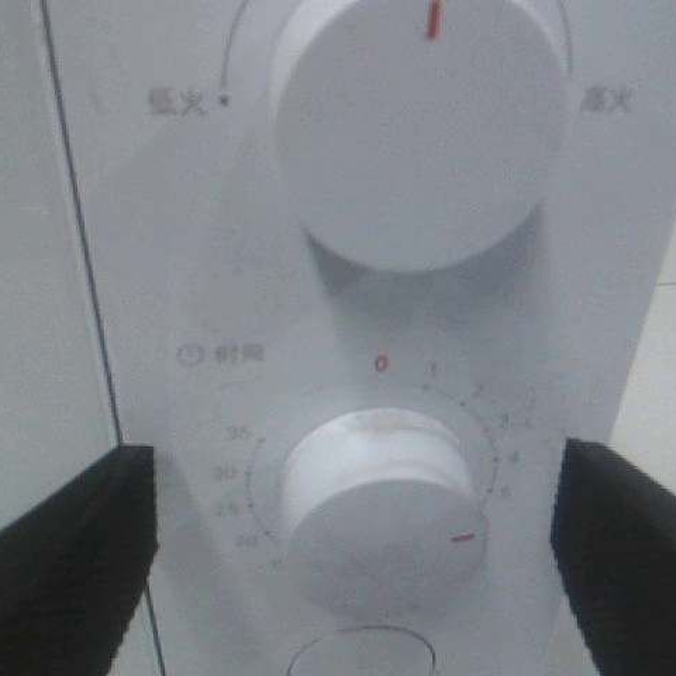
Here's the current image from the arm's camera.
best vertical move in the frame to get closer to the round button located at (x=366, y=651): down
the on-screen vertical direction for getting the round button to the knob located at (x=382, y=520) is up
